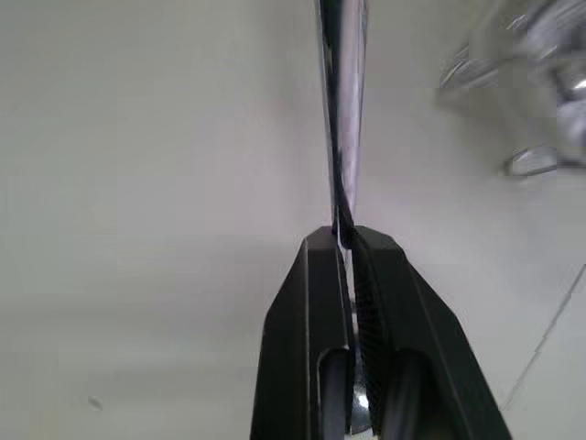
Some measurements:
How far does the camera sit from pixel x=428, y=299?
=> approximately 0.067 m
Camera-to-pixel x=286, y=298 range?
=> approximately 0.069 m
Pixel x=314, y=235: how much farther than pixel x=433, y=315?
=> approximately 0.024 m
